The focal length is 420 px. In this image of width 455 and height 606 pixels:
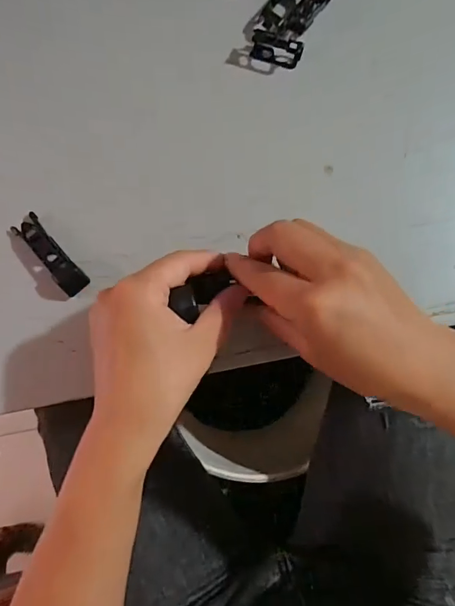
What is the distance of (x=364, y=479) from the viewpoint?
40.3 centimetres

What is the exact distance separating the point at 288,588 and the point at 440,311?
0.281 meters

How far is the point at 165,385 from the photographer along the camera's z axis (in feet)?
0.722

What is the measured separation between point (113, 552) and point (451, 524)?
12.70 inches

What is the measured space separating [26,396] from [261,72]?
301 mm

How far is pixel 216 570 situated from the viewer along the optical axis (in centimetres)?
38.7

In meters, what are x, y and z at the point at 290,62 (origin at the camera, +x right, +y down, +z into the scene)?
(0.050, -0.189, 0.330)

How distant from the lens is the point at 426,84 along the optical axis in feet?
2.230

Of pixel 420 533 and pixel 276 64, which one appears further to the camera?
pixel 420 533

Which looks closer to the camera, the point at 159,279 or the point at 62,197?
the point at 159,279

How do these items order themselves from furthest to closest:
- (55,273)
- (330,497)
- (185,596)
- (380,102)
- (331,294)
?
(380,102)
(330,497)
(185,596)
(55,273)
(331,294)

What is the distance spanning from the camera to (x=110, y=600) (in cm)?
23.9

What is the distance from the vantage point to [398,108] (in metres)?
0.721

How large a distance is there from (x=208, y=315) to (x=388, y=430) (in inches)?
10.17

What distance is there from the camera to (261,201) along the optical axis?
0.348m

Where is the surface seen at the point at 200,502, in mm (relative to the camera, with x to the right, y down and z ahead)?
(-27, 199, 418)

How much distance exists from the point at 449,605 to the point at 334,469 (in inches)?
5.83

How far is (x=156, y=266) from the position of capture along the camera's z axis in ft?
0.763

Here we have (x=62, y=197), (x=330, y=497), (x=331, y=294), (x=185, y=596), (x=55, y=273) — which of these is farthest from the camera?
(x=330, y=497)

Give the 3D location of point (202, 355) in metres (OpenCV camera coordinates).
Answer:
(-0.014, 0.029, 0.233)

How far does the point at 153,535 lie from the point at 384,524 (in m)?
0.215

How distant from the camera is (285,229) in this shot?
22.7cm
